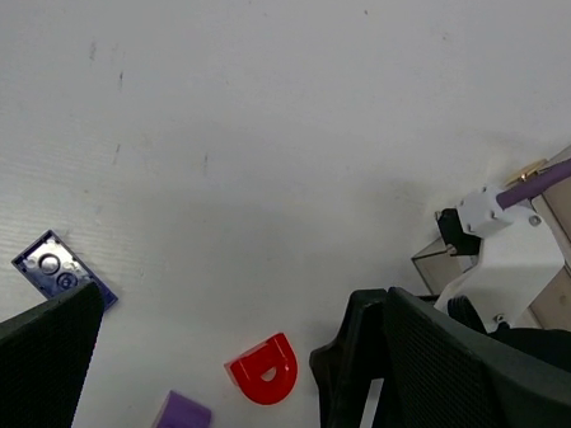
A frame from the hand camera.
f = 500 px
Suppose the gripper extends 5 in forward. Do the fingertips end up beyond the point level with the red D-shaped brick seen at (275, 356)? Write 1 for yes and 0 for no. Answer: 1
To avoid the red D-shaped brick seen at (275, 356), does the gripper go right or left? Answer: left
